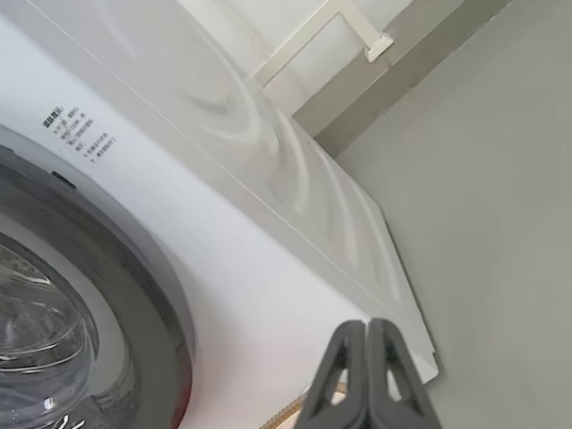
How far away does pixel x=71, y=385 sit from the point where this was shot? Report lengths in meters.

0.622 meters.

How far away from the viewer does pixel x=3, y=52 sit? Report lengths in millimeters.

445 millimeters.

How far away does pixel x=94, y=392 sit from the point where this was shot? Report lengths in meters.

0.595 meters.

